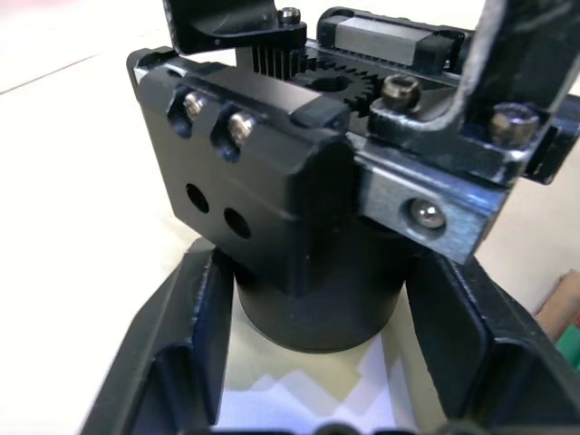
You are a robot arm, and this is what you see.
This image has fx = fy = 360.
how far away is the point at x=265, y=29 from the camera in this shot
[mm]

approx. 75 mm

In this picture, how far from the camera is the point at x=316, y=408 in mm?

approx. 85 mm

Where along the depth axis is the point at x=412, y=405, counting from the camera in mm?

approx. 85 mm

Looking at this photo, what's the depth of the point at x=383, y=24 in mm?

approx. 75 mm

